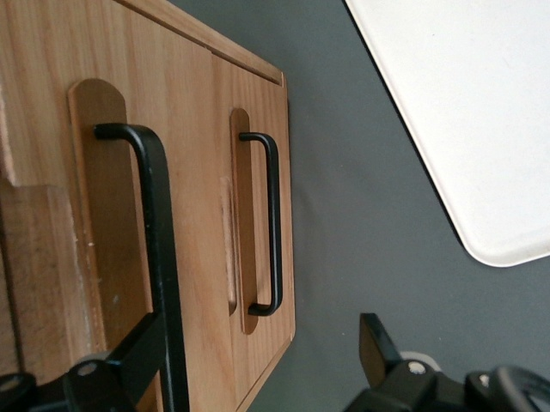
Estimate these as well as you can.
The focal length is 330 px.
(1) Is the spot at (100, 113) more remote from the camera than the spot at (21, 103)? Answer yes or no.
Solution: yes
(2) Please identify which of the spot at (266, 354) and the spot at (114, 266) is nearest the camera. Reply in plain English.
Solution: Closer: the spot at (114, 266)
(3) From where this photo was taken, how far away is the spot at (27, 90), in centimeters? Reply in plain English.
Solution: Estimated at 12.6 centimeters.
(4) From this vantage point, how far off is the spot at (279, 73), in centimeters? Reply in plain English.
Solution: 37.9 centimeters.
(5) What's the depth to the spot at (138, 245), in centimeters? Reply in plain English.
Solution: 17.3 centimeters or so.
